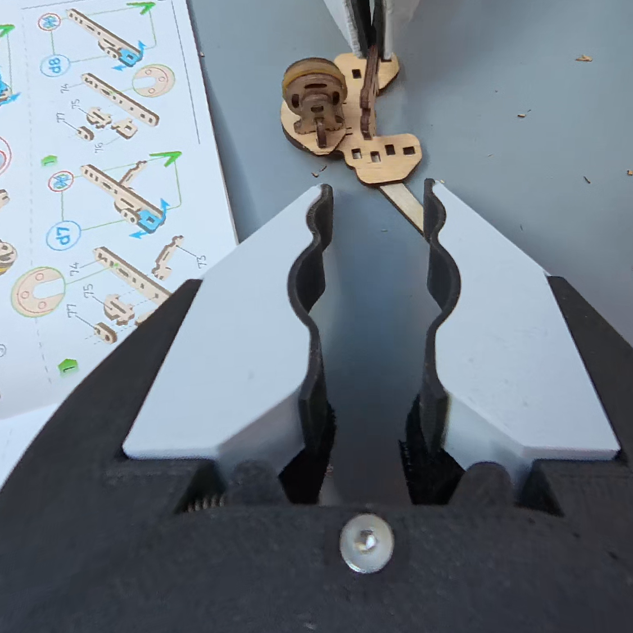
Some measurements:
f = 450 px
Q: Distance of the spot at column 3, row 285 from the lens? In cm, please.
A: ~15.1 cm.
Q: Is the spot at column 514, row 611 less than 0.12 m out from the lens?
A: Yes.
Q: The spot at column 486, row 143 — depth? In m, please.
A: ~0.155 m.
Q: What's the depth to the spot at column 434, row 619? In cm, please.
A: ~5.0 cm.
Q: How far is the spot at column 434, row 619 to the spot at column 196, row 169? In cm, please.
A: ~14.1 cm.
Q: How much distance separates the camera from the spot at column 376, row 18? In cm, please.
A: ~12.3 cm.
